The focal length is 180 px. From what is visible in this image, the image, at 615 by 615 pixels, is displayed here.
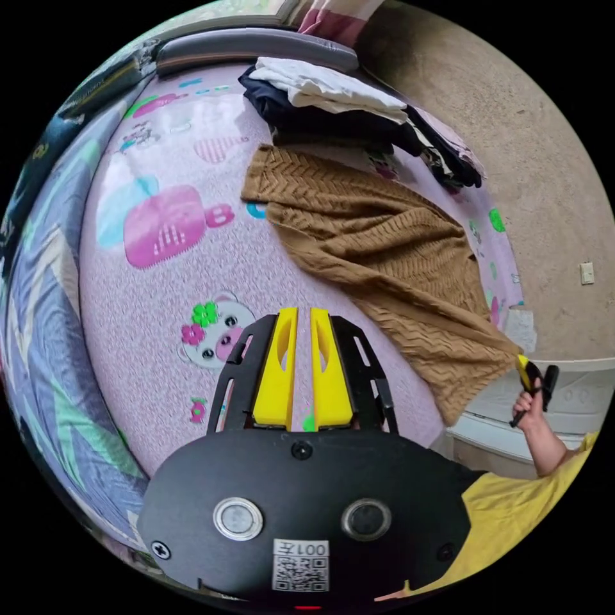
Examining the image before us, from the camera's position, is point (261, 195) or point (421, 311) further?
point (421, 311)

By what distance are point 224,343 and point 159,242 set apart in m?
0.181

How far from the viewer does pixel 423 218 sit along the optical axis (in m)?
0.331

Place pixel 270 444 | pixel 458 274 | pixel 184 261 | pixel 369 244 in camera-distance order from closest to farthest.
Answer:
pixel 270 444
pixel 184 261
pixel 369 244
pixel 458 274

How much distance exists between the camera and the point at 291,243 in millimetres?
259

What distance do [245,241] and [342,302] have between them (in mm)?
173

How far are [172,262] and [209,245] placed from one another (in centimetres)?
6.0

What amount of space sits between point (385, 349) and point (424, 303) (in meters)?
0.123

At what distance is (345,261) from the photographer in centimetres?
26.5

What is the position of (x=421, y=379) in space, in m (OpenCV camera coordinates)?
(0.238, 0.143, 0.327)

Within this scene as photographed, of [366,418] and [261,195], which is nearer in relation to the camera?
[366,418]

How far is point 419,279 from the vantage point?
338 millimetres

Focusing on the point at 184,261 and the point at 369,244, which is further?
the point at 369,244

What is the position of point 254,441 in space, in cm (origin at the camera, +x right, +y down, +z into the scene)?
(-1.8, 4.1, 4.7)

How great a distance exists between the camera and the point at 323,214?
27.4 cm

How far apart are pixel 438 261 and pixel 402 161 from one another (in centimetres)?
34.2

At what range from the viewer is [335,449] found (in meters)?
0.046

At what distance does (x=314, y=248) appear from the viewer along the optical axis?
0.263 metres

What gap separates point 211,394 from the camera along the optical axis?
210 millimetres

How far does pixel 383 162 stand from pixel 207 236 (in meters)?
0.474

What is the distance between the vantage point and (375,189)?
326mm

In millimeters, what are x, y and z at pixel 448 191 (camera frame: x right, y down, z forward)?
(542, -475, 483)

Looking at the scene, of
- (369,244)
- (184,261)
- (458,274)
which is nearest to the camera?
(184,261)
